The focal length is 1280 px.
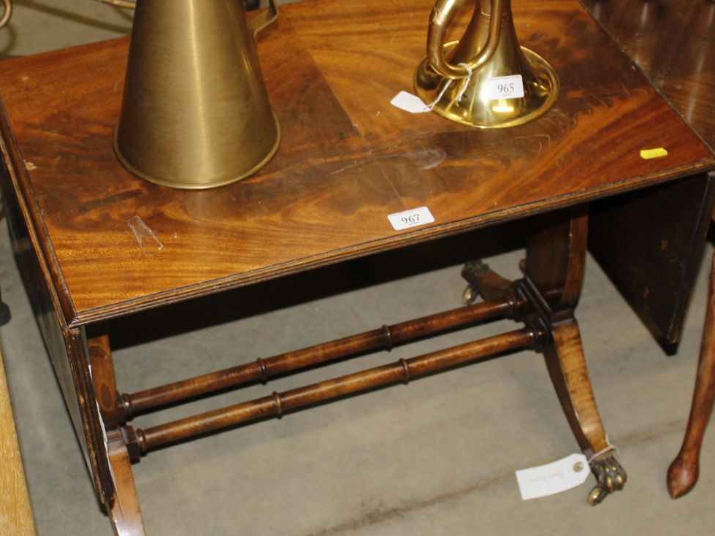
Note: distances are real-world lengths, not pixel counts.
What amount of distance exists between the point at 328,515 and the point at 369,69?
73 centimetres

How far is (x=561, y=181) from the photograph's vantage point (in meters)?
1.57

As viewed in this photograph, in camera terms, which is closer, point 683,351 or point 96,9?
point 683,351

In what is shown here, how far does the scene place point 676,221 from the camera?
1.77 m

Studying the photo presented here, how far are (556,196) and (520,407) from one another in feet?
2.33

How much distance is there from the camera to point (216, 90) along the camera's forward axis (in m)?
1.44

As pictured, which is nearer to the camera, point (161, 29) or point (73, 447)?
point (161, 29)

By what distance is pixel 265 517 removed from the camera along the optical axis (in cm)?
203

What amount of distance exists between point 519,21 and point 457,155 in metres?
0.32

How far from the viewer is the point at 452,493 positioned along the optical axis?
2064 mm

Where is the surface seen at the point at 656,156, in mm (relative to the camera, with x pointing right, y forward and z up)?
(379, 1611, 141)

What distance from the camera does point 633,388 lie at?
223cm

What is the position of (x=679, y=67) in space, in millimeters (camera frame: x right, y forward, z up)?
(489, 1926, 304)

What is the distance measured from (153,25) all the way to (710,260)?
56.2 inches

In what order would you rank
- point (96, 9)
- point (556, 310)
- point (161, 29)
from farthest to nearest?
1. point (96, 9)
2. point (556, 310)
3. point (161, 29)

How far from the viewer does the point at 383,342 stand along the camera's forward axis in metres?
2.07

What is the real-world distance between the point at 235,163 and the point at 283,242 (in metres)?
0.12

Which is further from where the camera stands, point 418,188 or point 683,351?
point 683,351

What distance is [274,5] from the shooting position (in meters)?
1.56

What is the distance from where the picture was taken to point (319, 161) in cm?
159

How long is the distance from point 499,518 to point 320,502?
282 millimetres

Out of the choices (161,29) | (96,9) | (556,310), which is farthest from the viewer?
(96,9)

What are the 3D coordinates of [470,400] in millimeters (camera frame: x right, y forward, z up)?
(193, 2199, -225)
